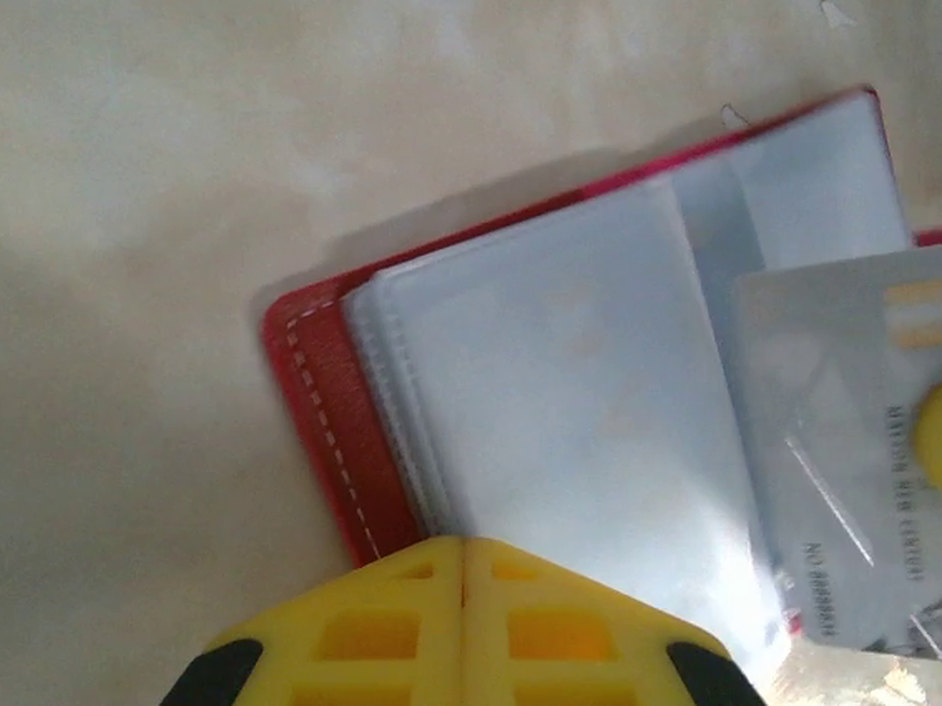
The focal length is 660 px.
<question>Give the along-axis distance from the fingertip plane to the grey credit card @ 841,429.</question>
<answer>Roughly 2.4 cm.</answer>
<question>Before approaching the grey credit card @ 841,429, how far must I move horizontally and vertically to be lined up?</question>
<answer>Right 6.5 cm and up 0.8 cm.</answer>
